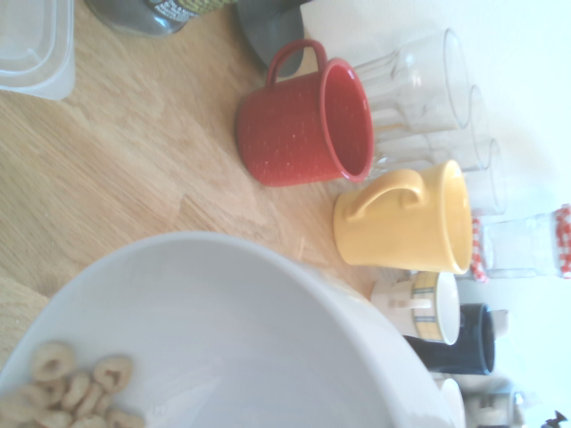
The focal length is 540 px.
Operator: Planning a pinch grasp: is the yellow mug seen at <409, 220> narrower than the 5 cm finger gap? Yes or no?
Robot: no
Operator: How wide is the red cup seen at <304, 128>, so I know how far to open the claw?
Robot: My estimate is 10.2 cm.
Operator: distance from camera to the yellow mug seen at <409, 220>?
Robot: Looks like 46.7 cm.
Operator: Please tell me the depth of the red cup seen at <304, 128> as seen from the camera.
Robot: Around 35.9 cm.
